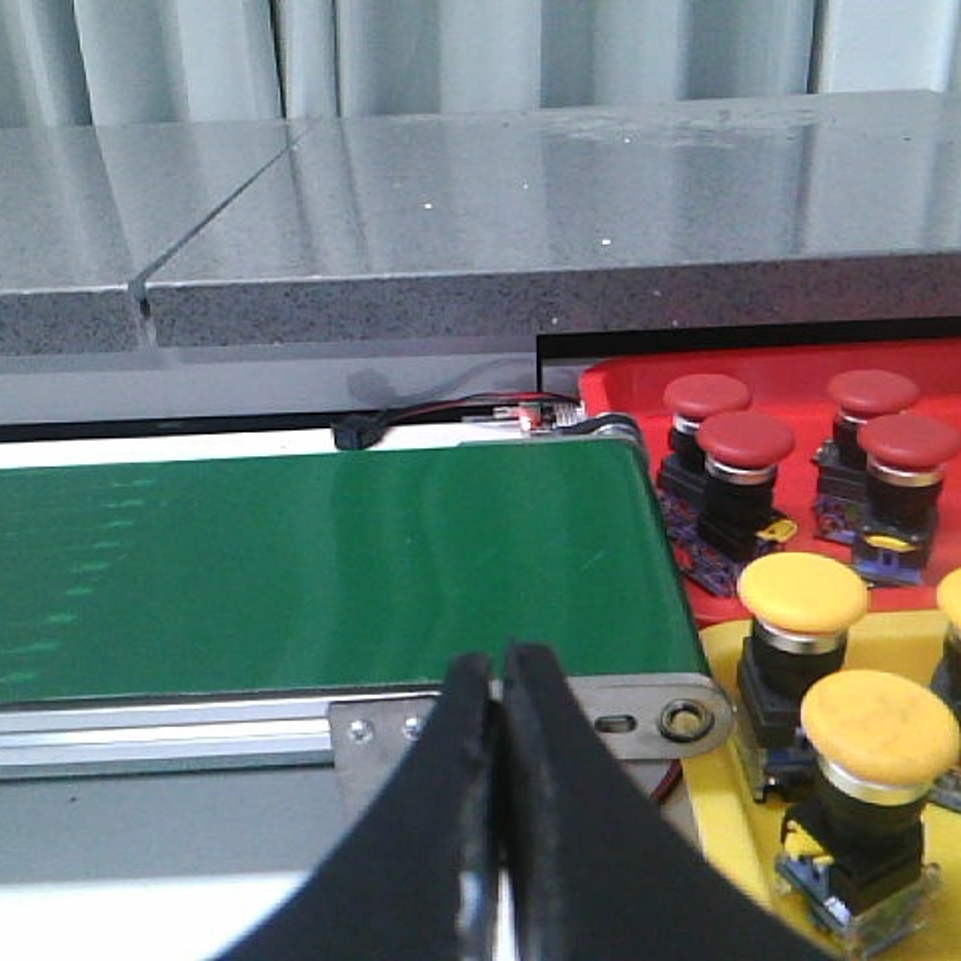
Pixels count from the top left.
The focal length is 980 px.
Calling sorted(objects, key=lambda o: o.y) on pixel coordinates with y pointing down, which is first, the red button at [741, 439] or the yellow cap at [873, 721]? the red button
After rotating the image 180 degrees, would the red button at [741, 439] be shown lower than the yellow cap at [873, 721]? yes
